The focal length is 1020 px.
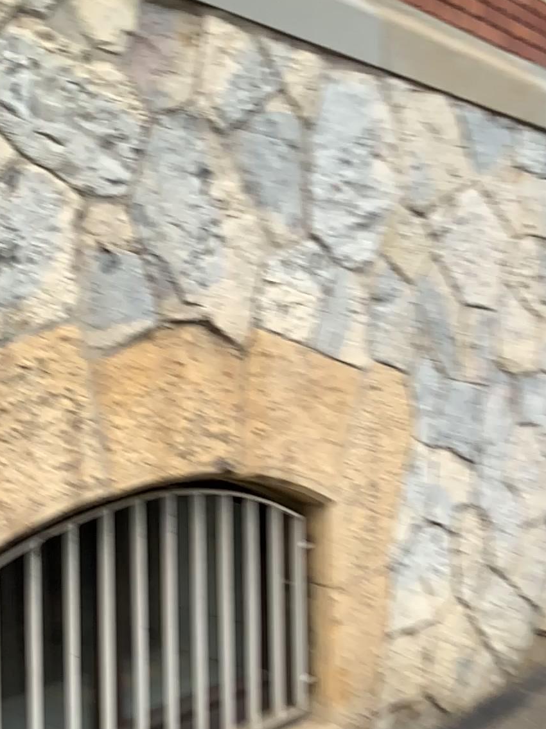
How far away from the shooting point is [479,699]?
3.63 meters

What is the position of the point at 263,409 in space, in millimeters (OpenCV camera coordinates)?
(-27, 121, 2723)

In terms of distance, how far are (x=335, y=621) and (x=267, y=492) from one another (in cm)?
54

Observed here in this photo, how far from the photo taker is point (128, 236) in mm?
2375

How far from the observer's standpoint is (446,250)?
3449mm

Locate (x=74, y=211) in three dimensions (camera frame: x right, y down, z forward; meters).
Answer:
(-0.43, -0.33, 2.26)

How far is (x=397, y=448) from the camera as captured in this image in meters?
3.17

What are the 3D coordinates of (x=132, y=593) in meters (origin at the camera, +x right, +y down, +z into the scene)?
(-0.36, 0.59, 2.61)

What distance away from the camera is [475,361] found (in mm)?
3626

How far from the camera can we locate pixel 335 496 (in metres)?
2.98

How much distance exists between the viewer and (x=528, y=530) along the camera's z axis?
3937 millimetres

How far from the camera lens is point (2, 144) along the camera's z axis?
2115mm

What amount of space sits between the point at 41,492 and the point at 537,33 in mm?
3006

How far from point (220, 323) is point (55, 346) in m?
0.52

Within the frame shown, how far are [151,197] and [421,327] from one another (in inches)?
48.6

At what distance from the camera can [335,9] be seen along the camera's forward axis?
2.95m

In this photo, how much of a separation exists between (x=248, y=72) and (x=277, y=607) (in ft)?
5.13
